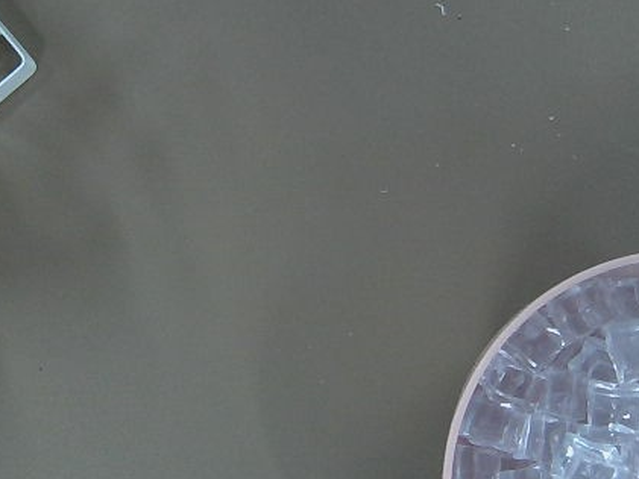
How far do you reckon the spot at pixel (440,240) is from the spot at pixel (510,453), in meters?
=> about 0.119 m
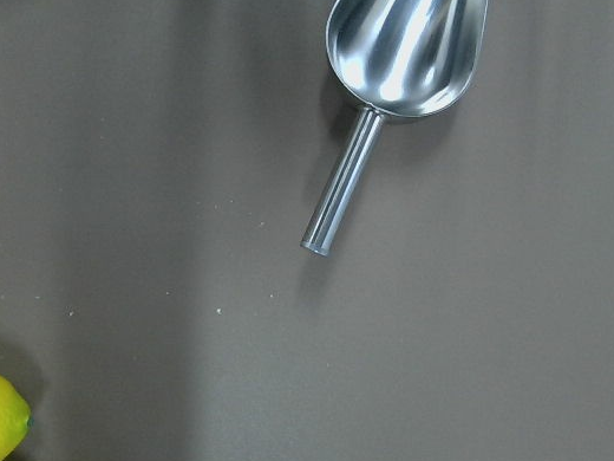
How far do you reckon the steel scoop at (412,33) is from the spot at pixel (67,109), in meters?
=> about 0.231 m
